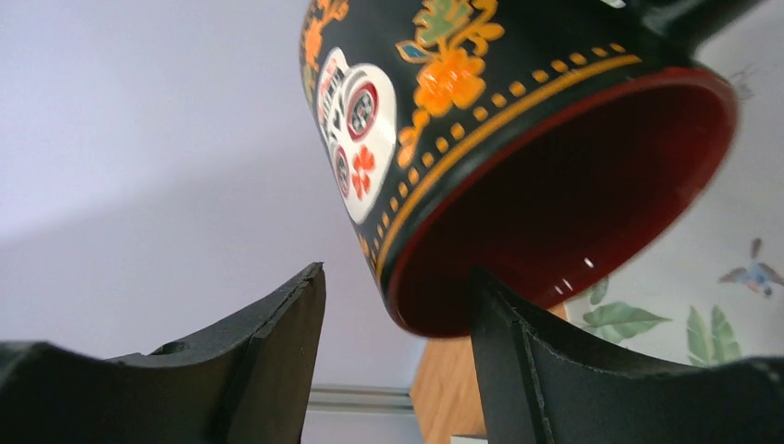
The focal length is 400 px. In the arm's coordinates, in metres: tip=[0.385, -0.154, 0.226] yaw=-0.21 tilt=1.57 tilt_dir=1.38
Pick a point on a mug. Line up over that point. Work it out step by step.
Mug: pixel (526, 120)
Spot straight below the gripper: (438, 279)
Gap right in the picture ≈ 0.084 m
Gap up in the picture ≈ -0.013 m (measured in the arm's xy plane; from this camera angle, the point appears above the landing spot)
Picture right, in the arm's axes = (cos(yaw), sin(yaw)) = (cos(-0.21), sin(-0.21)) = (0.978, -0.208)
Picture up, in the arm's axes = (-sin(yaw), cos(yaw)) = (0.208, 0.978)
Move = gap right · picture right + gap up · picture up = 0.084 · (0.978, -0.208) + (-0.013) · (0.208, 0.978) = (0.079, -0.030) m
Goal = tip + move = (0.385, -0.154) + (0.079, -0.030) = (0.464, -0.184) m
Distance to move = √(0.079² + (-0.030)²) = 0.085 m
Already lined up (within 0.02 m)? 0.085 ≥ 0.02, so no
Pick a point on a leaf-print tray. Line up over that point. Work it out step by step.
Leaf-print tray: pixel (687, 305)
Spot straight below the gripper: (438, 279)
Gap right in the picture ≈ -0.037 m (measured in the arm's xy plane; from this camera angle, the point appears right of the landing spot)
Gap up in the picture ≈ 0.034 m (measured in the arm's xy plane; from this camera angle, the point appears below the landing spot)
Picture right, in the arm's axes = (cos(yaw), sin(yaw)) = (cos(-0.21), sin(-0.21)) = (0.978, -0.208)
Picture up, in the arm's axes = (-sin(yaw), cos(yaw)) = (0.208, 0.978)
Move = gap right · picture right + gap up · picture up = -0.037 · (0.978, -0.208) + 0.034 · (0.208, 0.978) = (-0.029, 0.041) m
Goal = tip + move = (0.385, -0.154) + (-0.029, 0.041) = (0.356, -0.113) m
Distance to move = √((-0.029)² + 0.041²) = 0.050 m
Already lined up (within 0.02 m)? 0.050 ≥ 0.02, so no
